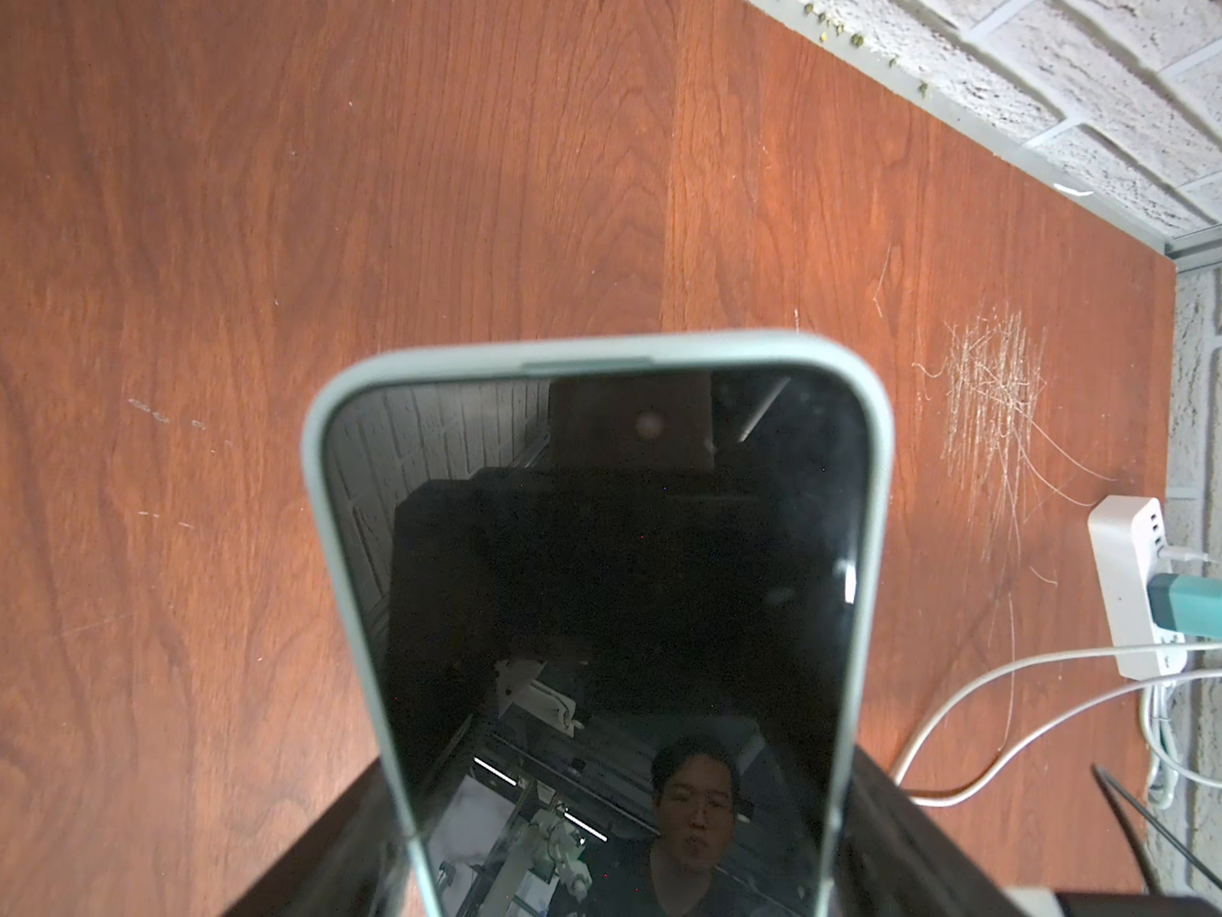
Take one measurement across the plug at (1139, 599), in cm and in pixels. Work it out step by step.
True size ≈ 15.8 cm
Opposite edges: (1120, 496), (1154, 676)
Apparent size = √((1154 - 1120)² + (676 - 496)²) = 183 px
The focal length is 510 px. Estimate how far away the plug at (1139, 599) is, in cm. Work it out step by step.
Distance from the camera = focal length · true size / apparent size = 510 · 15.8 / 183 = 44.0 cm
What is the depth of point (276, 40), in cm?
20.2
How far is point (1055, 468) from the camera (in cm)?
43.1
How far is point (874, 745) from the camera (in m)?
0.344
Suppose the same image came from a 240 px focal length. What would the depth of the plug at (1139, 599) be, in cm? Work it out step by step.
Distance from the camera = focal length · true size / apparent size = 240 · 15.8 / 183 = 20.7 cm
